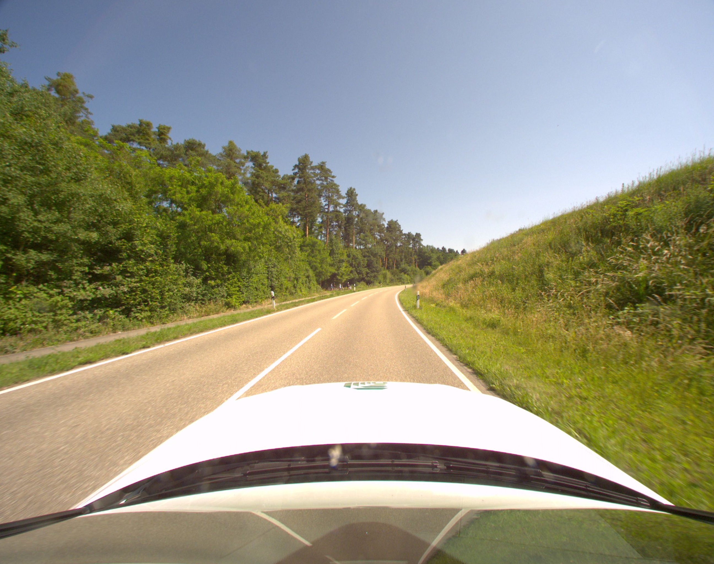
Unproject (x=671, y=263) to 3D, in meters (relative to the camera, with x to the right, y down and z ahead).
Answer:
(7.11, -0.39, 6.14)

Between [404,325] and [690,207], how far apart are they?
8.37m

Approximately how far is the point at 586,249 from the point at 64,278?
1816 cm

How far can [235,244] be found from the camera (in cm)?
1505

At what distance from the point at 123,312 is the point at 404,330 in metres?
11.1

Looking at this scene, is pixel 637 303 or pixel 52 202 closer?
pixel 637 303

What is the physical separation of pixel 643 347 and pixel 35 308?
1502 centimetres

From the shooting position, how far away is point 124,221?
10638 mm

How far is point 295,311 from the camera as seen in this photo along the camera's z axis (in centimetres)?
1357

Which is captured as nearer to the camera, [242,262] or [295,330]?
[295,330]

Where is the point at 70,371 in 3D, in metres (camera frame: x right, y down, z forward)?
(-4.96, 1.53, 4.55)

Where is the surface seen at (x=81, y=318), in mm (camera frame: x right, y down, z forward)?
(-9829, 1327, 9362)

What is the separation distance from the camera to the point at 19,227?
7.72 m

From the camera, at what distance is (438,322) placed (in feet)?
30.0

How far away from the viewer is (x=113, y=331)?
383 inches

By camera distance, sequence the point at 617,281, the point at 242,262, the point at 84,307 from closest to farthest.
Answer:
the point at 617,281 < the point at 84,307 < the point at 242,262

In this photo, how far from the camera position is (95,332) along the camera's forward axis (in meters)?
9.28

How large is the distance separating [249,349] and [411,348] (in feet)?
12.1

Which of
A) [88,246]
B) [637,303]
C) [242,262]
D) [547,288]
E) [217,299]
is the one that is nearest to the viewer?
[637,303]

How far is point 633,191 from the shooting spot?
1024 centimetres

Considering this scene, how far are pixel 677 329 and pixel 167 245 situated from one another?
16683 mm

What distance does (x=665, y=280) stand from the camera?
5.57 meters

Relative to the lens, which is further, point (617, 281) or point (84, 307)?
point (84, 307)
